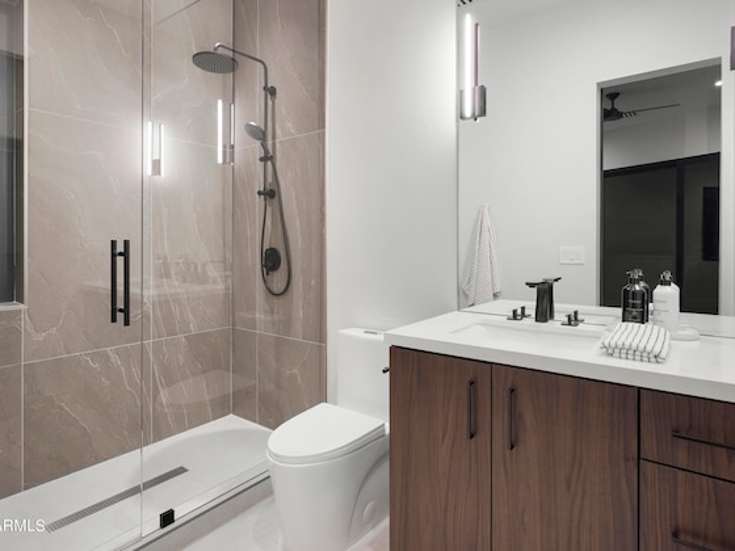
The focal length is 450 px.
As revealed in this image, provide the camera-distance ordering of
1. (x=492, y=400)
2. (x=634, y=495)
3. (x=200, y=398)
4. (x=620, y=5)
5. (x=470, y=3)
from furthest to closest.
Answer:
(x=200, y=398), (x=470, y=3), (x=620, y=5), (x=492, y=400), (x=634, y=495)

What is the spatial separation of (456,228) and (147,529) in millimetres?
1645

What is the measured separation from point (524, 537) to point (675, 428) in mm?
468

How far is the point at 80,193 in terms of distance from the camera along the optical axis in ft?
6.74

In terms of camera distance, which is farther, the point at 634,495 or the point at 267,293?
the point at 267,293

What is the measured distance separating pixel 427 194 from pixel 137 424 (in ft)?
5.70

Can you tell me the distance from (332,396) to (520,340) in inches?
44.9

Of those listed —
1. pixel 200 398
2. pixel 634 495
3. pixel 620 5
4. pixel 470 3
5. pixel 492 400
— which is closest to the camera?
pixel 634 495

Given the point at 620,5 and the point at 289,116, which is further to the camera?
the point at 289,116

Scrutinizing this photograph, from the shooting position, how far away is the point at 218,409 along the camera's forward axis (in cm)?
223

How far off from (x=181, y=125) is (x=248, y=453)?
158cm

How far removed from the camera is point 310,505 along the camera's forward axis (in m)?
1.49

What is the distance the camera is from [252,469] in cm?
209

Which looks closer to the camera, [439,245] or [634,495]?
[634,495]

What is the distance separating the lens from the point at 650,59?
141cm

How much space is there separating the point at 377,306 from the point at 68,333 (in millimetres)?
1428

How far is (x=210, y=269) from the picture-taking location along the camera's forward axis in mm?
2203

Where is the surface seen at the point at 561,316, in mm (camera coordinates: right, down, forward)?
(692, 148, 1584)

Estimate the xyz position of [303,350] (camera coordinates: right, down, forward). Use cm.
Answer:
(-33, 39, 232)

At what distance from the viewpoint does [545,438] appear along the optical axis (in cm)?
111

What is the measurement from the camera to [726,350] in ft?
3.83

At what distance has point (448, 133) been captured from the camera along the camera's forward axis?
1.84m

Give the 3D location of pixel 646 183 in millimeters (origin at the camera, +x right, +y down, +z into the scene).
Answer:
(893, -296, 1416)
